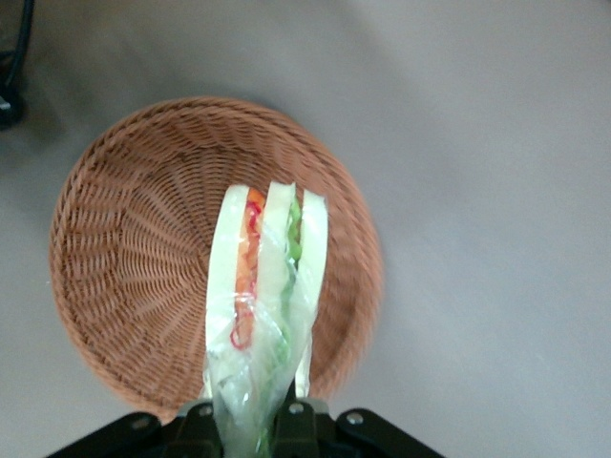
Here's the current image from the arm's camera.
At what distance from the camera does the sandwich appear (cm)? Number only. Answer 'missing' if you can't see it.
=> 13.1
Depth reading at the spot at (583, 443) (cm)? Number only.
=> 34.5
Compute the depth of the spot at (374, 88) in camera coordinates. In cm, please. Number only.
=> 33.0
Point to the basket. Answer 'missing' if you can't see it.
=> (125, 248)
